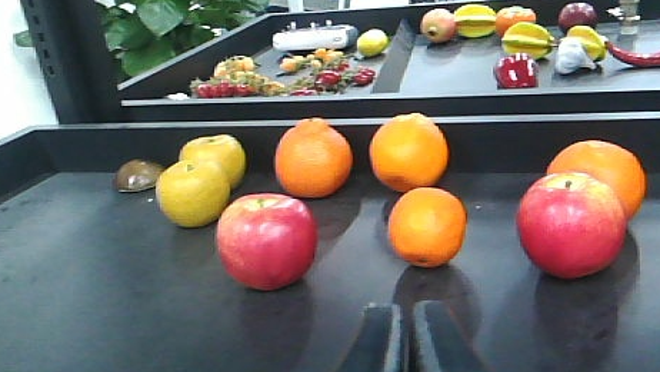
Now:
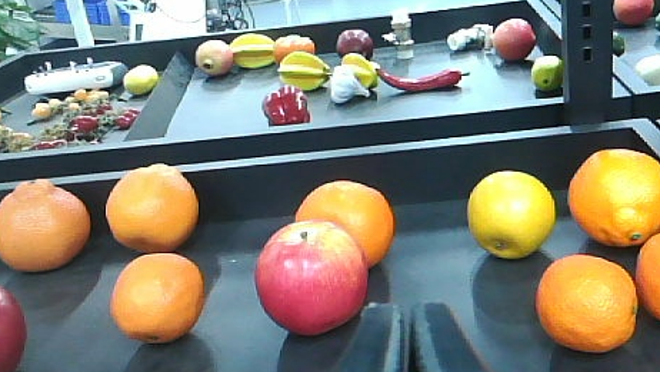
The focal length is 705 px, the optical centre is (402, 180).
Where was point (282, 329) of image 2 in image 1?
[536, 270]
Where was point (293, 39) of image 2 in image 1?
[516, 10]
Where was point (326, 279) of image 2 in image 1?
[590, 226]
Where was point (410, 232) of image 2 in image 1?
[652, 199]
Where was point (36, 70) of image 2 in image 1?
[284, 29]
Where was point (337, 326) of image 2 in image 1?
[592, 274]
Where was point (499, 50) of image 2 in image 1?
out of view
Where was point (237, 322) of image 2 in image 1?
[491, 259]
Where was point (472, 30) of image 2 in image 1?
out of view
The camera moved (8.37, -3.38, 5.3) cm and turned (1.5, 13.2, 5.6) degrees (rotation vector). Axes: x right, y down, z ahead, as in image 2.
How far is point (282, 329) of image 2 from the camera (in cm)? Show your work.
Match in image 1: (536, 270)
Lens distortion: small
Corrected for the turn = (536, 270) rotated by (-1.5, -13.2, -5.6) degrees = (381, 282)
Shift in x = 381 - 282 = 99 px
Pixels from centre = 381 - 402 = -21 px
Depth = (focal length × move right - pixels from centre × move ahead) / shift = (705 × 8.37 - (-21) × 5.3) / 99 = (5900.85 - (-111.3)) / 99 = 6012.15 / 99 = 60.7 cm
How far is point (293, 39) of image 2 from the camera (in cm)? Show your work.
Match in image 1: (516, 10)
Lens distortion: small
Corrected for the turn = (516, 10) rotated by (-1.5, -13.2, -5.6) degrees = (337, 28)
Shift in x = 337 - 293 = 44 px
Pixels from centre = 337 - 402 = -65 px
Depth = (focal length × move right - pixels from centre × move ahead) / shift = (705 × 8.37 - (-65) × 5.3) / 44 = (5900.85 - (-344.5)) / 44 = 6245.35 / 44 = 141.9 cm
